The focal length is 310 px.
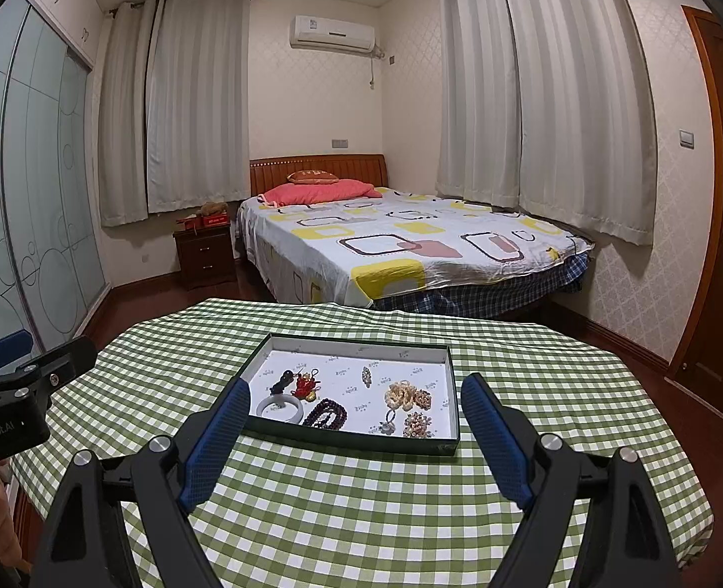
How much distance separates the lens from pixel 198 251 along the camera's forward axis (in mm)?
2101

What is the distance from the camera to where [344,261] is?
0.839 metres

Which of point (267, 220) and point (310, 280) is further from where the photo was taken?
point (267, 220)

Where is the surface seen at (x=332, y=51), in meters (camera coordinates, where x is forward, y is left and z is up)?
(2.311, 0.270, 2.398)

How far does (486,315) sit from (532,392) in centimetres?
65.3

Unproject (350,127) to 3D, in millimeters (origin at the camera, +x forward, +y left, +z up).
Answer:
(2750, 101, 1665)

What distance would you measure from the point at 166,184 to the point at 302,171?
48.02 inches

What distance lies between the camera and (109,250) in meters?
1.973

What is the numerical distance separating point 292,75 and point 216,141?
3.163ft

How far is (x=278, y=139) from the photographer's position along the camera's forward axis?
2.470m

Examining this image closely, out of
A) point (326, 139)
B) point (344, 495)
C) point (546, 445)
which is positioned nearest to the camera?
point (546, 445)

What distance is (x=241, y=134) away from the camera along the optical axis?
2162 mm

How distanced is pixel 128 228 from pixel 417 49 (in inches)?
118.21

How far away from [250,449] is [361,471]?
0.149m

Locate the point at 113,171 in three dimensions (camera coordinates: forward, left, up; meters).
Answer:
(1.734, 2.010, 1.016)

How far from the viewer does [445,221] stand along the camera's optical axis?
4.746ft

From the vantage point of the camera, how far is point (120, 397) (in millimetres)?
404

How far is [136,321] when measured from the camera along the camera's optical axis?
1.689 meters

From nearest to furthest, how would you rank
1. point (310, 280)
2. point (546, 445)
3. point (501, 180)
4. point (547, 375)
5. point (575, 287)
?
point (546, 445)
point (547, 375)
point (310, 280)
point (575, 287)
point (501, 180)

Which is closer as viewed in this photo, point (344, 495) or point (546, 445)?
point (546, 445)

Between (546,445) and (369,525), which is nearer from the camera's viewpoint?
(546,445)

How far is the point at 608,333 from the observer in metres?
1.318

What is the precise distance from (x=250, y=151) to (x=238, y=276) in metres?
1.124
